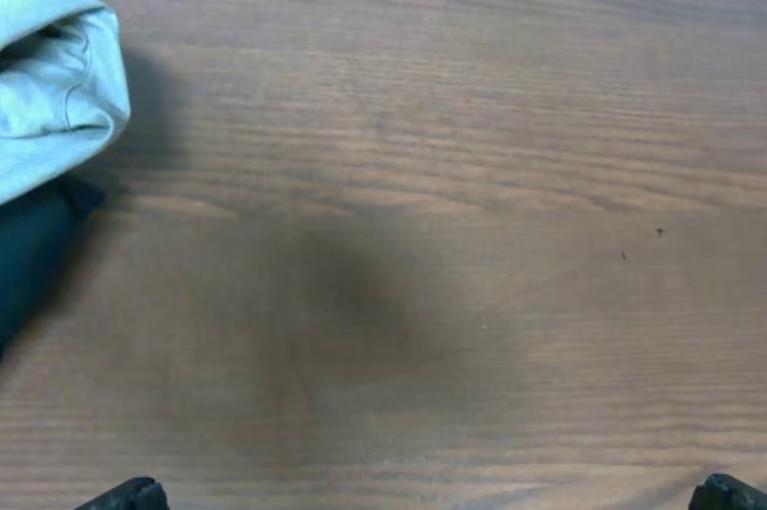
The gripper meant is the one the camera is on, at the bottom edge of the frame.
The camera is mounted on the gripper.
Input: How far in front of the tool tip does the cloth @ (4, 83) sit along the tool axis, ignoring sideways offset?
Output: 7.1 in.
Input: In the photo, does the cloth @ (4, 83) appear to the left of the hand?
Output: Yep.
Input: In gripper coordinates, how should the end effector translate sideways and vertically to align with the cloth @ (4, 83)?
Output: 7.1 in left / 2.2 in up.
